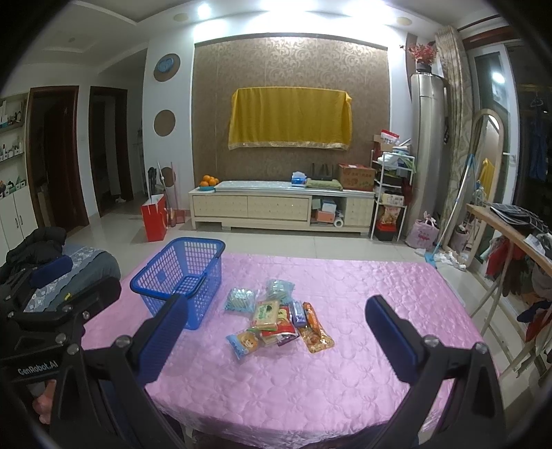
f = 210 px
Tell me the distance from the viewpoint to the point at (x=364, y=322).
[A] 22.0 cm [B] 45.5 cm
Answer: [B] 45.5 cm
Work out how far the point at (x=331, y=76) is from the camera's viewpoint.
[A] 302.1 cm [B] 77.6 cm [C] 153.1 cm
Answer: [C] 153.1 cm
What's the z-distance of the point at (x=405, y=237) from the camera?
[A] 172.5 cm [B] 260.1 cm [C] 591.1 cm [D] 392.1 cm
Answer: [A] 172.5 cm
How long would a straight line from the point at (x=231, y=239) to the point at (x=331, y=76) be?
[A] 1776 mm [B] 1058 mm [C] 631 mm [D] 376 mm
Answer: [A] 1776 mm
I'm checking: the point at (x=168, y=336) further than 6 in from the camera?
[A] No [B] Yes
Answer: [A] No
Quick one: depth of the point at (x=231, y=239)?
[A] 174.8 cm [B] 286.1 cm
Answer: [A] 174.8 cm
